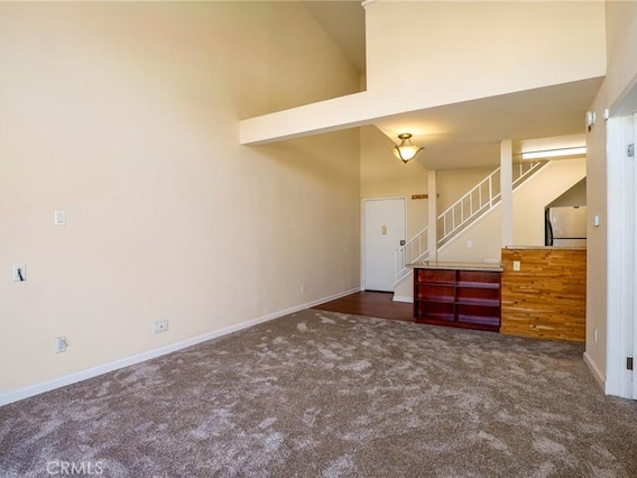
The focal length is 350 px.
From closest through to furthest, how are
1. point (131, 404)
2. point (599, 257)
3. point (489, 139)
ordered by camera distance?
point (131, 404)
point (599, 257)
point (489, 139)

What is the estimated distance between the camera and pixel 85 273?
116 inches

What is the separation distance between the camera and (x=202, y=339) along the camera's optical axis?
13.1 ft

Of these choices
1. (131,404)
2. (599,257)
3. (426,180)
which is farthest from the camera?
(426,180)

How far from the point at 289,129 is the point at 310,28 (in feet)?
10.7

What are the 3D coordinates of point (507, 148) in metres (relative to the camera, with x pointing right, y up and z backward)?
(2.49, 1.19, -4.70)

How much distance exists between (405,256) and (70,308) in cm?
597

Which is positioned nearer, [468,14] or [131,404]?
[131,404]

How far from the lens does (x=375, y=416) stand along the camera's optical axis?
2323 mm

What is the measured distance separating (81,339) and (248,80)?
147 inches

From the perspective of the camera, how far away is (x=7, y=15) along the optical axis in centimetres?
247

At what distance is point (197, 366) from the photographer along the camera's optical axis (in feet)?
10.6

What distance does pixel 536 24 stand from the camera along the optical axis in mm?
2947

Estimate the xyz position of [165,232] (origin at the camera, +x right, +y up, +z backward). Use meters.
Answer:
(-1.63, 0.07, -3.61)

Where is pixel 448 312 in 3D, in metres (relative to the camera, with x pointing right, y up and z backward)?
(1.79, -1.02, -4.91)

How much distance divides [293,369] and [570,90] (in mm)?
3394

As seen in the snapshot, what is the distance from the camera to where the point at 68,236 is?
2832 millimetres

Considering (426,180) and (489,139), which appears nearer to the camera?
(489,139)

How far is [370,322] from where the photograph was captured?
4911 millimetres

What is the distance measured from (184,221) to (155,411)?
2.03 meters

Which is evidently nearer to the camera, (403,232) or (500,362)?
(500,362)

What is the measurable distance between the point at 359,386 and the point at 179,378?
1531mm

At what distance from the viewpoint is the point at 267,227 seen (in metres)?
5.03
